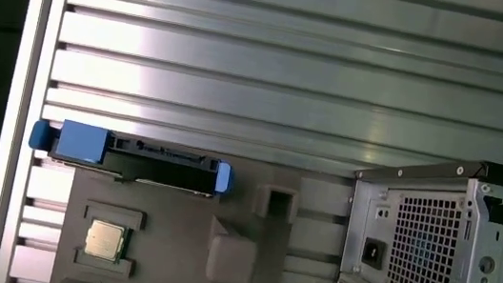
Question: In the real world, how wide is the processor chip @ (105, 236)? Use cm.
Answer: 3.3

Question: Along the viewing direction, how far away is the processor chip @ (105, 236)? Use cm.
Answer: 35.0

